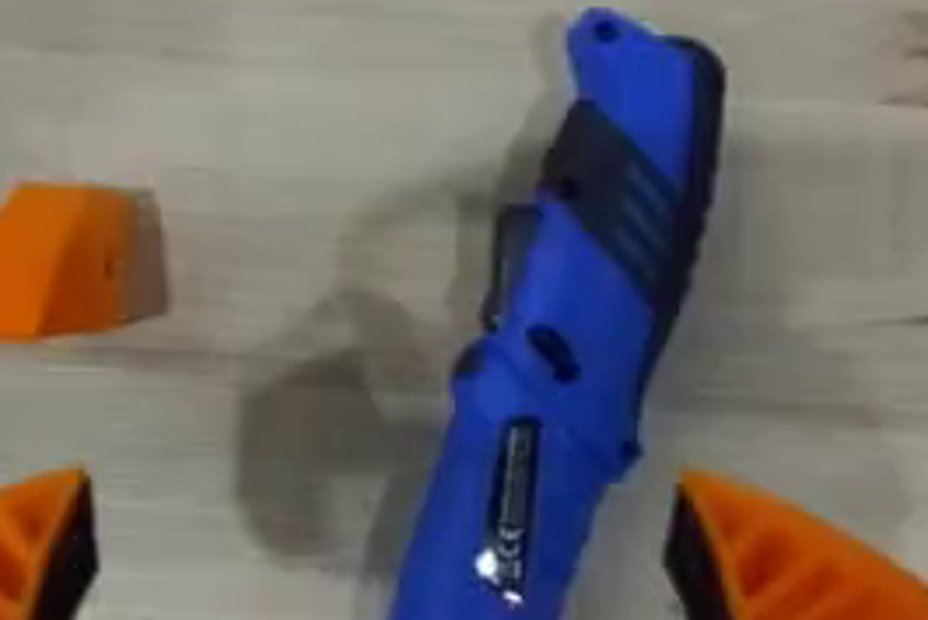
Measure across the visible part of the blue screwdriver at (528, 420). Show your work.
True span ≈ 5.4 cm
Endpoints: (452, 398), (640, 453)
Span in the image = √((640 − 452)² + (453 − 398)²) = 196 px
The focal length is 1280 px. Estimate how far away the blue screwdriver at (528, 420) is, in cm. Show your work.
Depth = focal length × true span / span in the image = 1280 × 5.4 / 196 = 35.3 cm
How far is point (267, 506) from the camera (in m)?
0.388
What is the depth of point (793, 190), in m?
0.369
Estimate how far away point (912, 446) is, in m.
0.376
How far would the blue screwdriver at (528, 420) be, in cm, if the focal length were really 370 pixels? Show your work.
Depth = focal length × true span / span in the image = 370 × 5.4 / 196 = 10.2 cm
